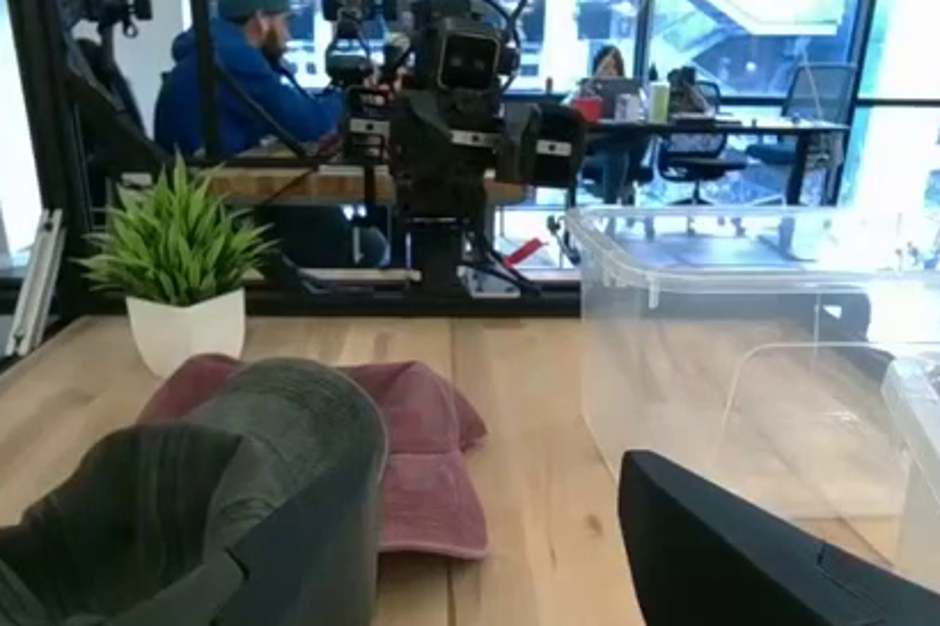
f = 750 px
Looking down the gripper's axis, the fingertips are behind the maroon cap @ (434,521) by 8.7 in.
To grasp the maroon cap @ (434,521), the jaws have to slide left.
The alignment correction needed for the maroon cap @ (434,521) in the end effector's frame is 0.6 in to the left and 5.7 in down.
